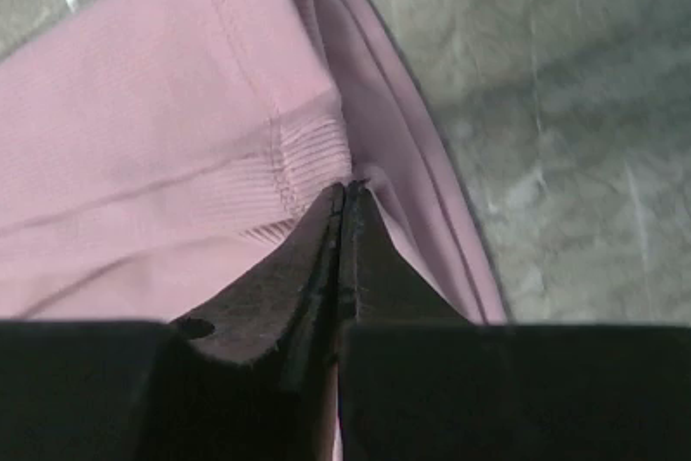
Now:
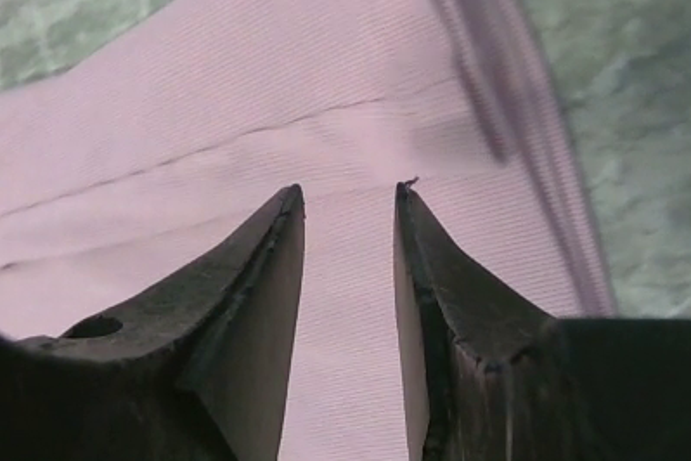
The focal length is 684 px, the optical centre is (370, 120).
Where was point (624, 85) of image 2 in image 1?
[542, 198]
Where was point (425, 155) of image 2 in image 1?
hidden
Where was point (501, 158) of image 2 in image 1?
hidden
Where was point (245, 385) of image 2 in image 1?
on the gripper
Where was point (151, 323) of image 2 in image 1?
on the gripper
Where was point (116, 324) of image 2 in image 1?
on the gripper
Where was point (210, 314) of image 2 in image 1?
on the gripper
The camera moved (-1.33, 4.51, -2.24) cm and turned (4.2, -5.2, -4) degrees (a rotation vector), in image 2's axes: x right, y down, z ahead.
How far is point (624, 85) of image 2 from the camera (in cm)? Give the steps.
In image 1: (542, 198)
Lens distortion: small
Corrected for the turn = (542, 198) rotated by (-4.2, 5.2, 4) degrees = (604, 267)
Shift in y = 267 - 85 = 182 px
Pixels from centre = 267 - 120 = 147 px
Depth = (focal length * move down - pixels from centre * move ahead) / shift = (684 * 4.51 - 147 * (-2.24)) / 182 = (3084.84 - (-329.28)) / 182 = 3414.12 / 182 = 18.8 cm
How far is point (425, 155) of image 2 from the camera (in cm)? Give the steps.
In image 1: hidden, so can't triangulate
Depth ~ 20.0 cm
